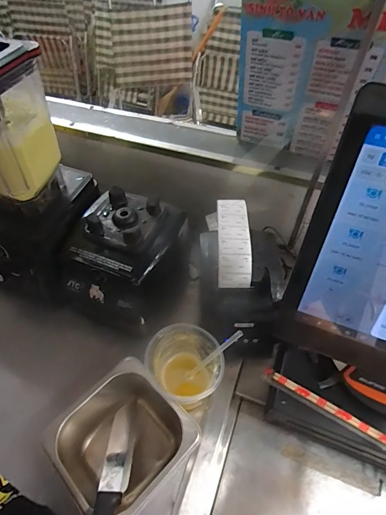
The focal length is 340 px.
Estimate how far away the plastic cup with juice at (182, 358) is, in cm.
53.9
